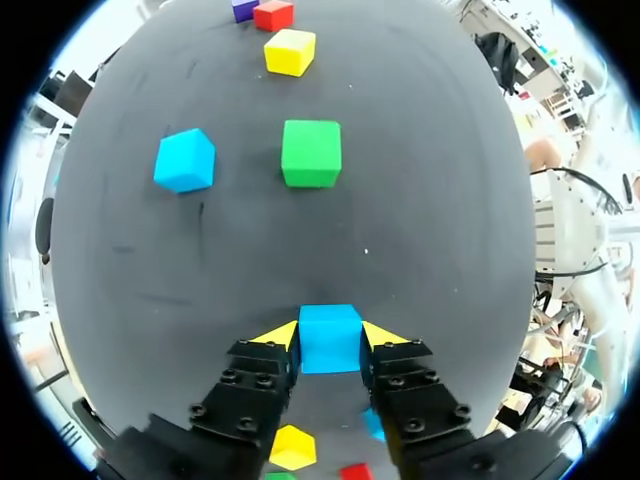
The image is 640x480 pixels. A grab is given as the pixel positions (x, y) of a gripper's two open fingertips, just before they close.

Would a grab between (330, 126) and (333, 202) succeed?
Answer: Yes

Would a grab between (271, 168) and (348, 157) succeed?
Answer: Yes

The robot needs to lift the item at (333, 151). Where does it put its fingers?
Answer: [[268, 161], [352, 163]]

